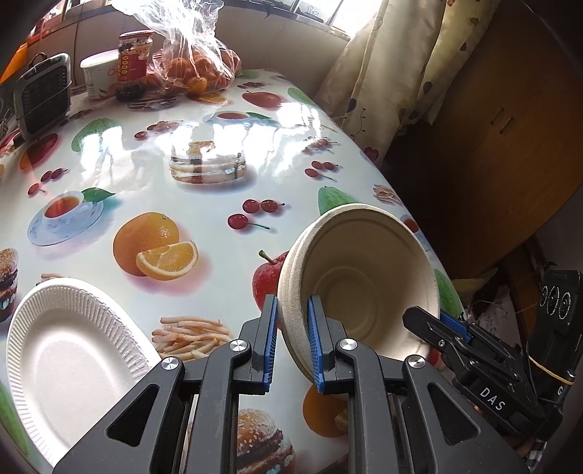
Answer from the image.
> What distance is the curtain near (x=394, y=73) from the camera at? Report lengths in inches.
About 15.6 in.
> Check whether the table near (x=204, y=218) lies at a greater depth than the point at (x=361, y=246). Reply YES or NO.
YES.
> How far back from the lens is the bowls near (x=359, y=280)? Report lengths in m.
About 0.177 m.
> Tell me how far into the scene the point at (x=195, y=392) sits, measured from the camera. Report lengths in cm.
About 6.3 cm.
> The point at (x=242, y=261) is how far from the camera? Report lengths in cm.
About 19.4 cm.
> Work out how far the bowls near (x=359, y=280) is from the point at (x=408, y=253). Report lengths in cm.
About 4.7 cm.
